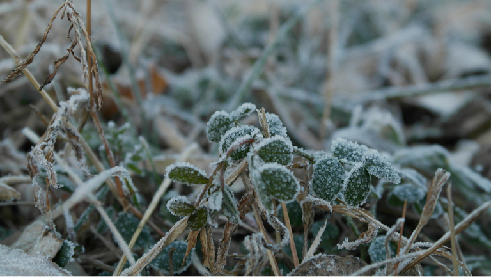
Would you say the dry grass blade at pixel (429, 203) lies more than 24 cm from where the camera is?
[A] No [B] Yes
Answer:
A
Quick one: depth of the point at (326, 187)?
[A] 7 cm [B] 12 cm
Answer:
B
At what distance from the camera does the point at (362, 172) appear?
[A] 3 cm [B] 6 cm [C] 12 cm
Answer:
C
What's the straight distance from the dry grass blade at pixel (429, 203) over to the point at (217, 205)?
[A] 5 cm [B] 3 cm [C] 2 cm
Answer:
A
How far away from the viewer does the point at (217, 205) sit?
[A] 3 cm [B] 5 cm [C] 11 cm [D] 7 cm
Answer:
C
